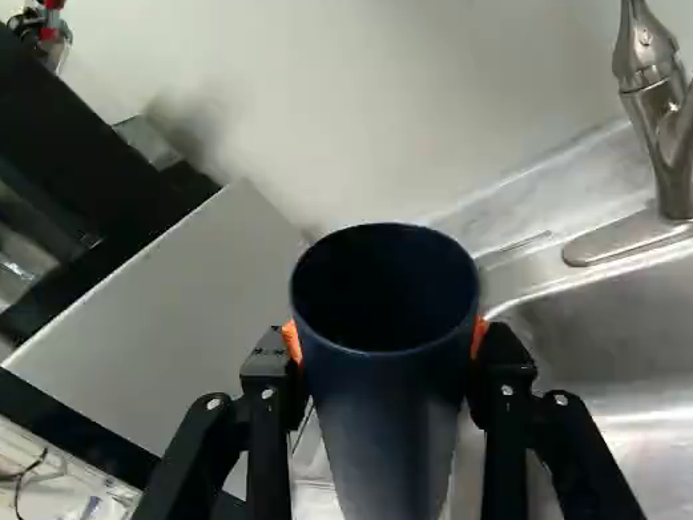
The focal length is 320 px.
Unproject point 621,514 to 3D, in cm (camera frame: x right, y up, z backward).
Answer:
(7.3, -6.8, -7.6)

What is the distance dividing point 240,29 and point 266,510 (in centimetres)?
53.7

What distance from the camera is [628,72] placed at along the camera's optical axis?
235mm

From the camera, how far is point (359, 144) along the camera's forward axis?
0.49 meters

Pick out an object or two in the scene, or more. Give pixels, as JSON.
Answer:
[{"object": "cup", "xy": [386, 428]}]

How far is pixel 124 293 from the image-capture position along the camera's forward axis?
0.36 m

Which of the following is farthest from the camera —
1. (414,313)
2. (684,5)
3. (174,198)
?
(174,198)

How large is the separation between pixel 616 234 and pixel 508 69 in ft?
0.77

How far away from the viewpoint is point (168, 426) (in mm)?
343

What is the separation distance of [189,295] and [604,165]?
0.53 m

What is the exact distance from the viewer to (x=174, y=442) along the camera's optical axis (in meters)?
0.11

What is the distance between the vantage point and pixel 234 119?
0.54 m

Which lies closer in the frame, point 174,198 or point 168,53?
point 174,198

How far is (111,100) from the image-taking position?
602mm

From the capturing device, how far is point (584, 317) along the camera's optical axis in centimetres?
34.9

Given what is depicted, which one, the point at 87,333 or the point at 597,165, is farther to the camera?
the point at 597,165

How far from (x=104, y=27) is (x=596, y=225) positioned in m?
0.77

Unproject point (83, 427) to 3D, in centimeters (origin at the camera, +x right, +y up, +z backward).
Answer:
(-22.8, -14.6, -30.3)
